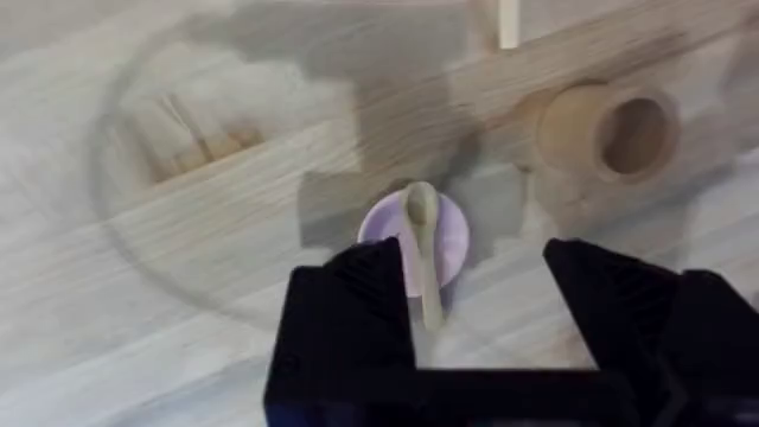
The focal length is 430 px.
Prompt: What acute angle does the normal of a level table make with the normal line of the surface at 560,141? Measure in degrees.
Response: 89

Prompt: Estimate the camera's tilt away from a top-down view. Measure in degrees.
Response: 19

